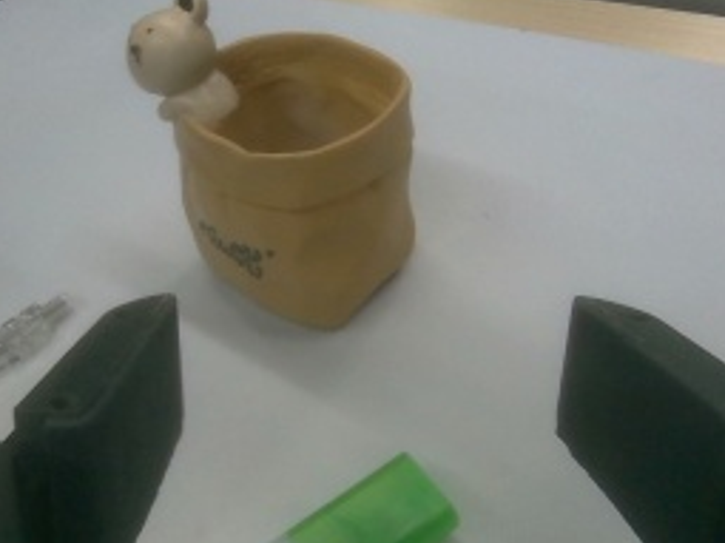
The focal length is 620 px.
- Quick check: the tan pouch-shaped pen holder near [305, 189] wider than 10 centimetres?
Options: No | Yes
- No
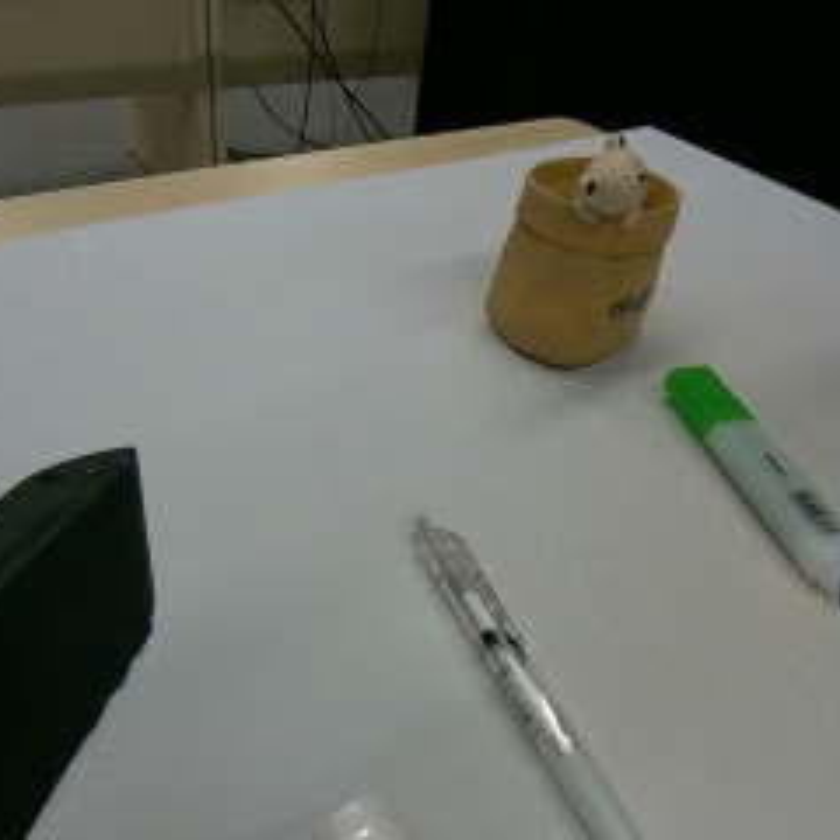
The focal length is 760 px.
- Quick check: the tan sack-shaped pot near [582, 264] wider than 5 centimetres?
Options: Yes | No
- Yes
